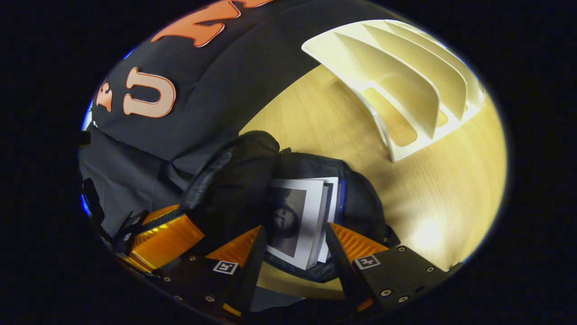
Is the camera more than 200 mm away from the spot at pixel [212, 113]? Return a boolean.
true
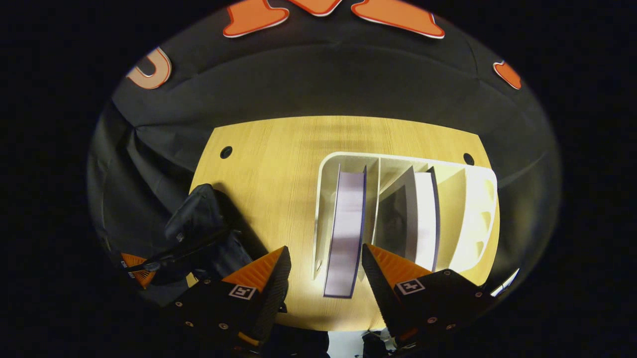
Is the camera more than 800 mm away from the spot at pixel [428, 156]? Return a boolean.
false
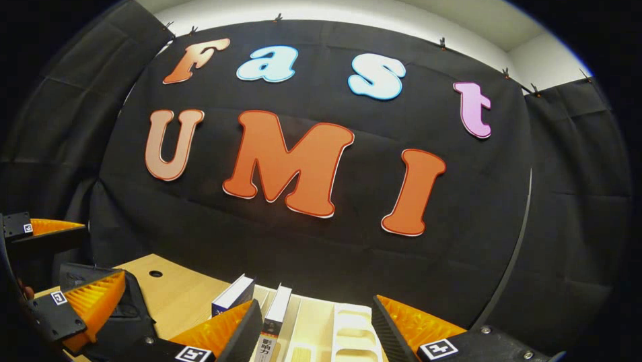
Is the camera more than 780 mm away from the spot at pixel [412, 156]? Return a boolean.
false
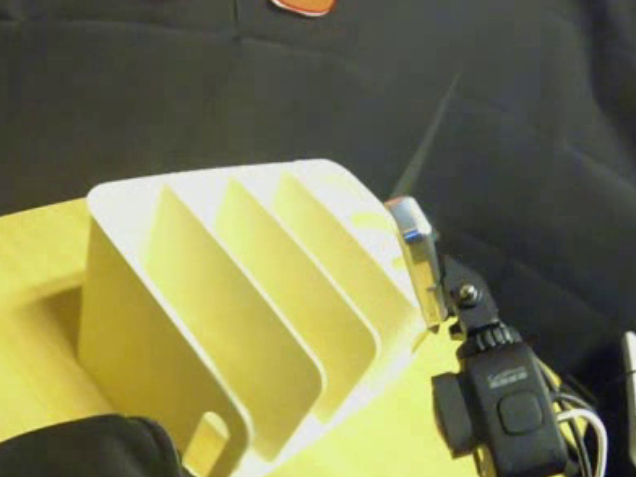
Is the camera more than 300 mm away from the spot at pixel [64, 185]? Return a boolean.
true
